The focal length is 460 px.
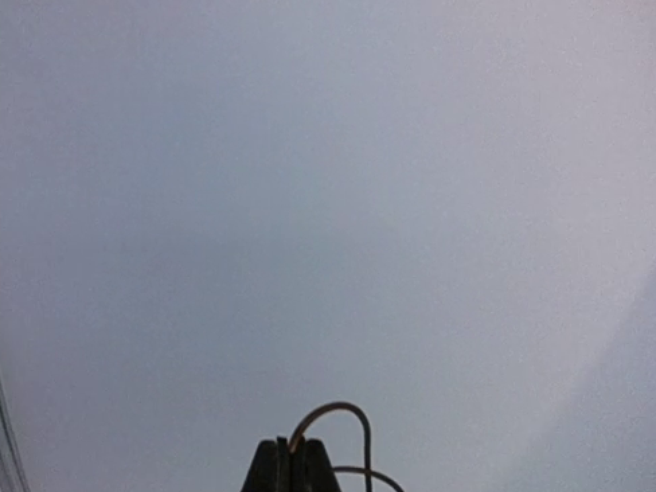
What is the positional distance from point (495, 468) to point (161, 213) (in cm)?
56.0

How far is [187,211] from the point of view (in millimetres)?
468

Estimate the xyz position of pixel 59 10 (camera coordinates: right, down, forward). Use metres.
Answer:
(-0.299, -0.266, 0.406)

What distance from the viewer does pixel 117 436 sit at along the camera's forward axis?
498 mm

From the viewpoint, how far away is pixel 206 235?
1.558 ft

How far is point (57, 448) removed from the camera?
49.1 cm

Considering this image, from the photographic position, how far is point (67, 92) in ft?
1.398

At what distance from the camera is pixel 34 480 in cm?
49.4

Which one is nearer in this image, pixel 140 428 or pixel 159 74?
pixel 159 74

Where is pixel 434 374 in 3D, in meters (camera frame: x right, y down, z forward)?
(0.132, 0.157, 0.538)

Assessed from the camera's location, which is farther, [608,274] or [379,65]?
[608,274]

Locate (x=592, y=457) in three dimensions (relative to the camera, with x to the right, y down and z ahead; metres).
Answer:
(0.430, 0.341, 0.607)

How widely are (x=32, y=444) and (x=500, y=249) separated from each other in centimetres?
65.2

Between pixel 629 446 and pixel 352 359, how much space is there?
0.542 metres

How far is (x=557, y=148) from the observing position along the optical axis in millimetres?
513

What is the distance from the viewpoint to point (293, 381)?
20.27 inches

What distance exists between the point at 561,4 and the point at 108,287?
2.137 feet

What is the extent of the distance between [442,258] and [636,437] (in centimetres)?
51.6

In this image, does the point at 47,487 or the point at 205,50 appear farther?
the point at 47,487

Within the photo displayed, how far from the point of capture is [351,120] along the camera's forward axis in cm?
47.5

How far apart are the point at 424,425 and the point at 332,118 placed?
1.275 ft
